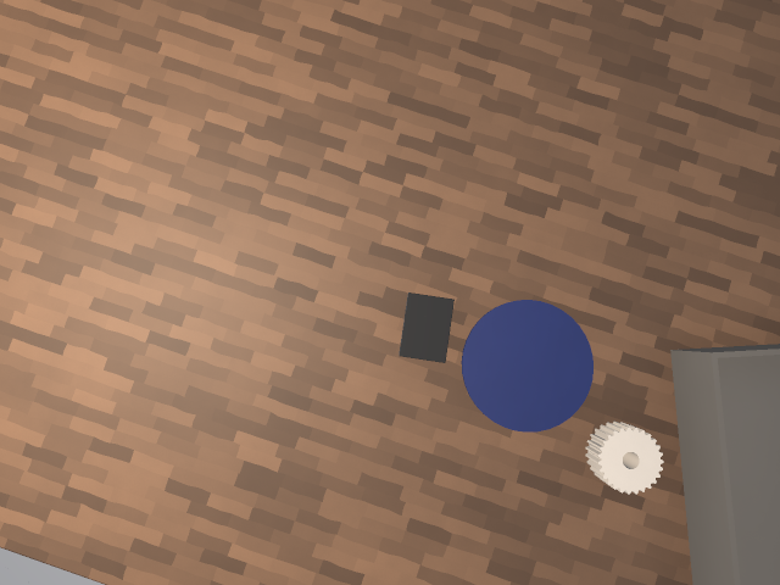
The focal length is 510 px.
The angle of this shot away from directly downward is 4 deg.
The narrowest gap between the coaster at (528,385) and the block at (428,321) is 0.014m.
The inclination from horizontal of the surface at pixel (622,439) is 0 deg.
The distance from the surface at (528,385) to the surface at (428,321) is 0.092m.
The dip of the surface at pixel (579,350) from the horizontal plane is 0 deg.
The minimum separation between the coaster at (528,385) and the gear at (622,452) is 0.020m.
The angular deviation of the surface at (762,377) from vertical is 90 deg.
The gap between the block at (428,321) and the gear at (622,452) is 0.124m.
